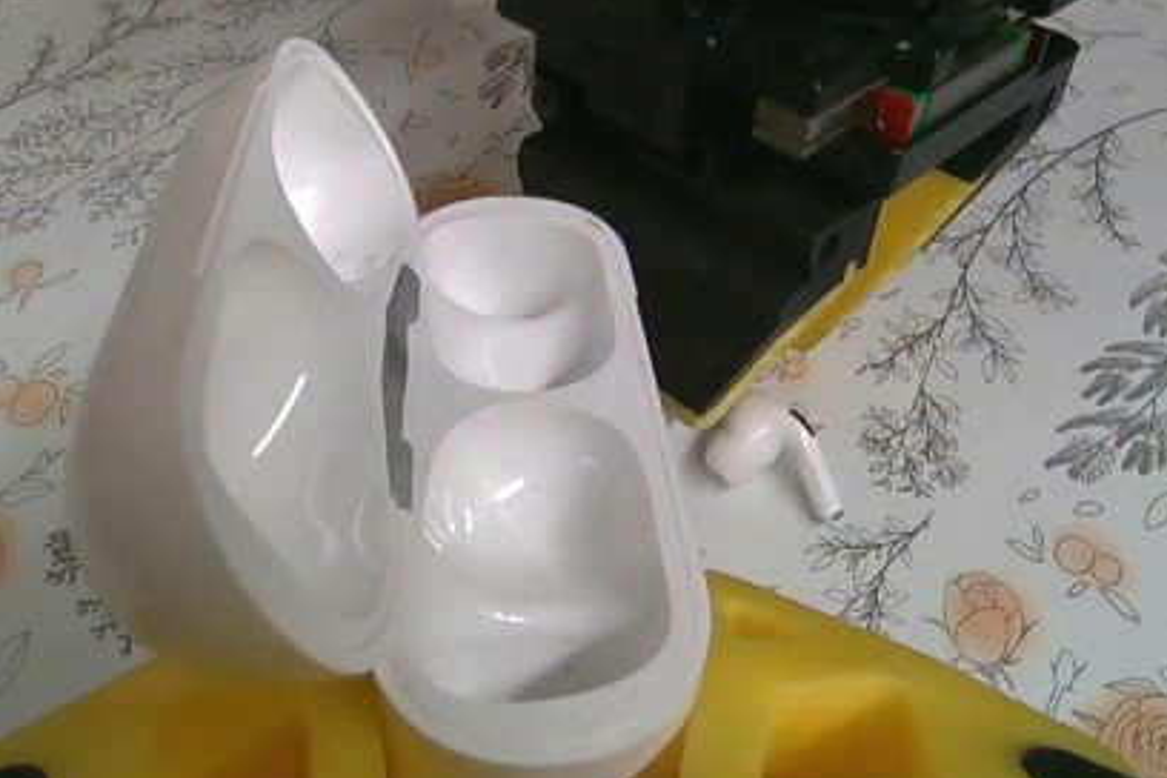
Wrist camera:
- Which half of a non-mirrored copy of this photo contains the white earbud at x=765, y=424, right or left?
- right
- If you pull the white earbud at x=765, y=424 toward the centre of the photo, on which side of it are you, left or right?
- left
